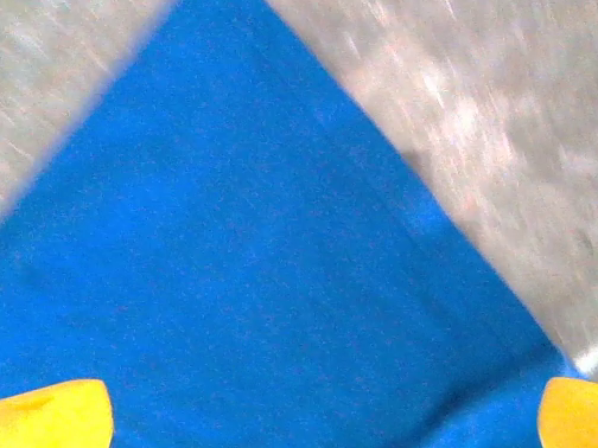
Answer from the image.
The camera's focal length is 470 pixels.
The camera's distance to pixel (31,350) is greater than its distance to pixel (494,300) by 52 mm.
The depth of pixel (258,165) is 215 mm.
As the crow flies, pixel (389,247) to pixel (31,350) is 196 mm.
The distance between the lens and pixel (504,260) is 199 mm.
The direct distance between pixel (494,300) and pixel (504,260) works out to 18 mm.
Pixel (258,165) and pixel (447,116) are 87 mm apart.
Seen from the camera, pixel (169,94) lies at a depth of 221 mm.
